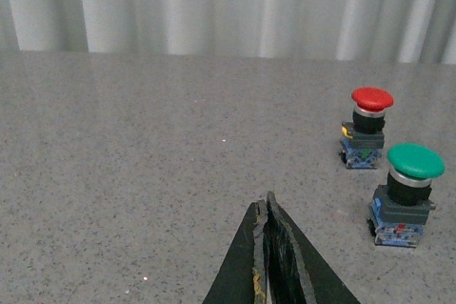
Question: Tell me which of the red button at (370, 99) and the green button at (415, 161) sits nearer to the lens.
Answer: the green button

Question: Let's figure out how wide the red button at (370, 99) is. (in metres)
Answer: roughly 0.036 meters

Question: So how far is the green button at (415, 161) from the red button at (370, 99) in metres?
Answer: roughly 0.101 meters

